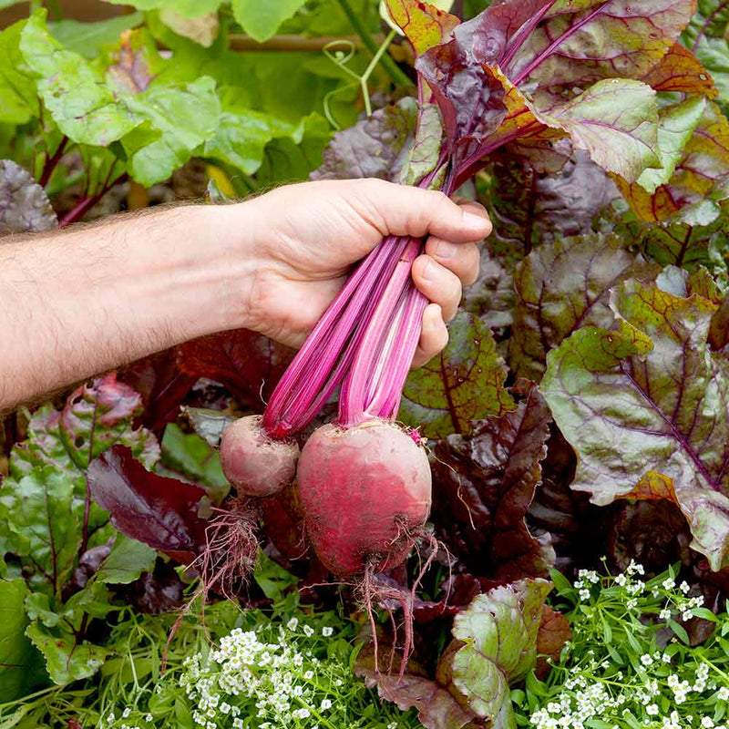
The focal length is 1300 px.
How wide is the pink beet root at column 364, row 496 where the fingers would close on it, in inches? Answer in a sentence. To fit around the pink beet root at column 364, row 496, the fingers should spread 2.7in.
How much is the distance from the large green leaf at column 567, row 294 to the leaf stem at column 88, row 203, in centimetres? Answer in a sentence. The segment joining the large green leaf at column 567, row 294 and the leaf stem at column 88, row 203 has a length of 42.8cm.
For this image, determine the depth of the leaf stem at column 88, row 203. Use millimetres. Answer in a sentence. Seen from the camera, the leaf stem at column 88, row 203 lies at a depth of 1040mm.
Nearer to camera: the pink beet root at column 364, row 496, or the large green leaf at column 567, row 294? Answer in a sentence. Looking at the pink beet root at column 364, row 496 and the large green leaf at column 567, row 294, the camera sits closer to the pink beet root.
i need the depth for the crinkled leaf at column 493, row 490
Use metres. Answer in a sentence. Looking through the camera, the crinkled leaf at column 493, row 490 is about 0.739m away.
